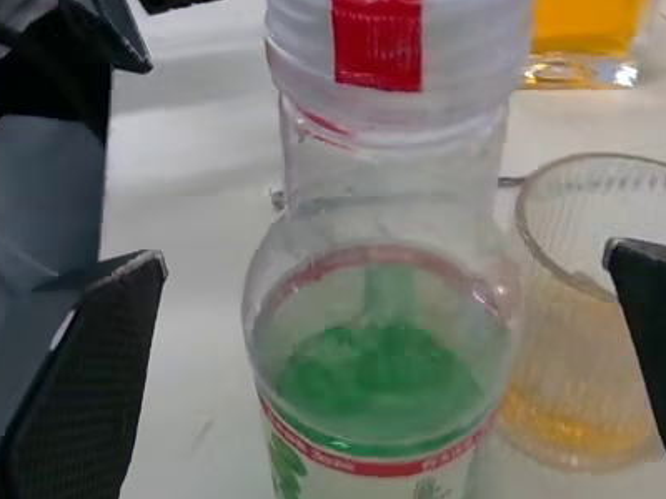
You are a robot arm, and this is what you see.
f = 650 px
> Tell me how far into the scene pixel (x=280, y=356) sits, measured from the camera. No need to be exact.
It's about 0.14 metres away.
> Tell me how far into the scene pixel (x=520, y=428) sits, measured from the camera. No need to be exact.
It's about 0.24 metres away.
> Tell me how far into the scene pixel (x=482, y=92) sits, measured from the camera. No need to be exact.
It's about 0.08 metres away.
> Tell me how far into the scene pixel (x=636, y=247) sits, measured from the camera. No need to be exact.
It's about 0.10 metres away.
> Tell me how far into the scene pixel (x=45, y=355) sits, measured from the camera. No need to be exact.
It's about 0.07 metres away.
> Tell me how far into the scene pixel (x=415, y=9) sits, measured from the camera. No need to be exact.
It's about 0.08 metres away.
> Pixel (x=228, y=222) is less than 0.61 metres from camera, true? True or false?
true
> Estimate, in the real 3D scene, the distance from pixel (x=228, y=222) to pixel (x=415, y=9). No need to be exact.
They're about 0.25 metres apart.
